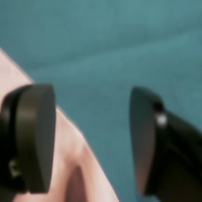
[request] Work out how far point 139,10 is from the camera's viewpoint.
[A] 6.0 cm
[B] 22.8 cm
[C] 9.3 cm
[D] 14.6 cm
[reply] B
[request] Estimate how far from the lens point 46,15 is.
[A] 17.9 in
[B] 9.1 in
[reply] B
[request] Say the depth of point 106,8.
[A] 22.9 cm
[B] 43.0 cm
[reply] A
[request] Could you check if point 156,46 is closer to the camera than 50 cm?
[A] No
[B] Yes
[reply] B
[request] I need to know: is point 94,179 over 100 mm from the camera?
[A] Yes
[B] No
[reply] A
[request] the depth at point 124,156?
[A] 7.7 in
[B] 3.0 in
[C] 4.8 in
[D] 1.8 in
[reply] A
